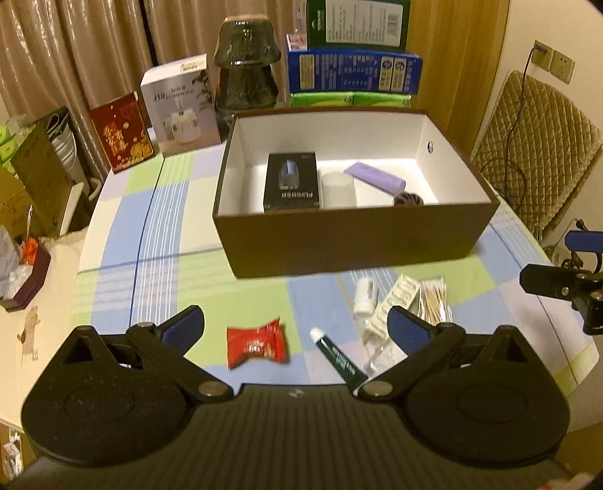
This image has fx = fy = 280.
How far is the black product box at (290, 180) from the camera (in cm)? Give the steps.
Physical span ≈ 7.9 cm
Edge pixels: (265, 182), (317, 179)
Apparent span = sqrt((317 - 265)^2 + (182 - 179)^2) = 52 px
Depth = focal length * physical span / apparent span = 280 * 7.9 / 52 = 42.5 cm
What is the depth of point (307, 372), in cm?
28.2
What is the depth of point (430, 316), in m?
0.295
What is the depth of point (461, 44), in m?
0.617
